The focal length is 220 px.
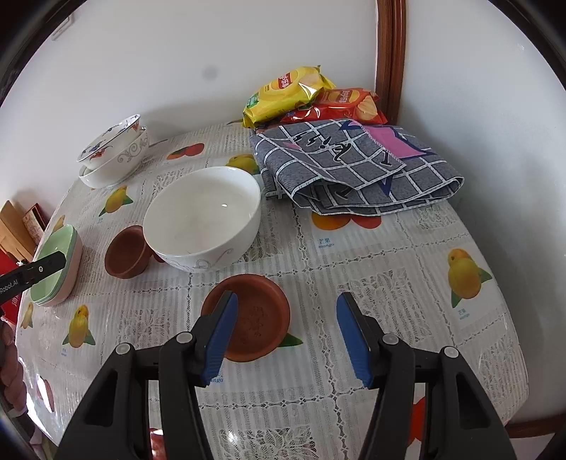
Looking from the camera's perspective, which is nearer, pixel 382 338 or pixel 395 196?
pixel 382 338

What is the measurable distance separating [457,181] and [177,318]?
37.0cm

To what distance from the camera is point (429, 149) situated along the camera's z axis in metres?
0.266

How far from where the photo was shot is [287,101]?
0.333 m

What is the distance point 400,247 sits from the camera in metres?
0.217

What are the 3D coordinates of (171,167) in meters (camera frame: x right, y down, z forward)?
(-0.216, -0.136, 0.347)

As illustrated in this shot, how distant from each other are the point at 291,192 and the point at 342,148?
0.145 metres

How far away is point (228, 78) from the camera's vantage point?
38.9cm

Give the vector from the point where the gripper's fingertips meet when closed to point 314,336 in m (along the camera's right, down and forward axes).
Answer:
(0.022, 0.044, 0.043)

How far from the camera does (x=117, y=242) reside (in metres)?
0.216

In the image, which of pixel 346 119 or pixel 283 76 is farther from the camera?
pixel 283 76

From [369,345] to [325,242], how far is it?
165 millimetres

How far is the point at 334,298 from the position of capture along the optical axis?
192 millimetres

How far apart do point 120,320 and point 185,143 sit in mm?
383

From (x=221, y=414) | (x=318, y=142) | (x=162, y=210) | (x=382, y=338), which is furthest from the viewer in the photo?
(x=318, y=142)

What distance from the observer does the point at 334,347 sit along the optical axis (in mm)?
164

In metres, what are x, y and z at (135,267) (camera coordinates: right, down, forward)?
(-0.164, 0.028, 0.193)

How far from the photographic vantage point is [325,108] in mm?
346

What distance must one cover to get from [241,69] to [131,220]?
0.402 meters

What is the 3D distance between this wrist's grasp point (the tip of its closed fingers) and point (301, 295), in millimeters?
70

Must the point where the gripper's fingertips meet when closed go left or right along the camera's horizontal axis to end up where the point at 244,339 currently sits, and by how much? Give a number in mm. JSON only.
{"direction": "left", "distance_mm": 35}

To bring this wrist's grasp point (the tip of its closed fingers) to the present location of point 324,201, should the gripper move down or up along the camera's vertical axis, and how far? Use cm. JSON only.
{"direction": "up", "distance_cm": 7.9}

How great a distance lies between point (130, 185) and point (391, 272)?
44.1 centimetres

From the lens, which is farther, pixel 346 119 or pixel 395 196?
pixel 346 119

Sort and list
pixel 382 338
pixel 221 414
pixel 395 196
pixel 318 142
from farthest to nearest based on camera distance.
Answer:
pixel 318 142 > pixel 395 196 > pixel 221 414 > pixel 382 338

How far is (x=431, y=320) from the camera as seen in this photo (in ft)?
0.544

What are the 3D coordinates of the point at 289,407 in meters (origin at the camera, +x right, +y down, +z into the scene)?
(0.002, 0.131, 0.136)
